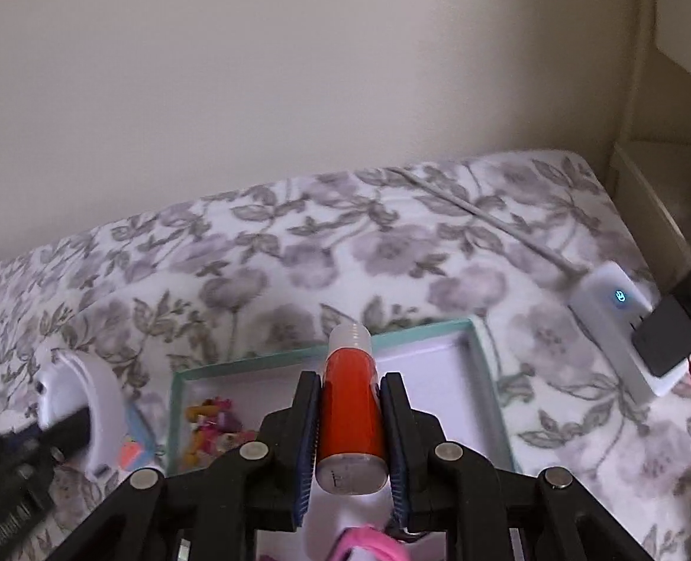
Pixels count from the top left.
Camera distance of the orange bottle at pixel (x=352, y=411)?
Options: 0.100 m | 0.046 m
0.100 m
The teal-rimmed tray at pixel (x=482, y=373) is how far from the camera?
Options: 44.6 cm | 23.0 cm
23.0 cm
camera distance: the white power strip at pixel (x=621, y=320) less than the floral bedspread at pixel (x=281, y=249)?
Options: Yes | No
Yes
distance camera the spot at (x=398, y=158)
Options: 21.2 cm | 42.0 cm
42.0 cm
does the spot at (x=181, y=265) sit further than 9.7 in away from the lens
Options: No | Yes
Yes
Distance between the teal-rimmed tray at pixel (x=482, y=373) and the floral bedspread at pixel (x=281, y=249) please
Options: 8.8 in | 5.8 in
8.8 in
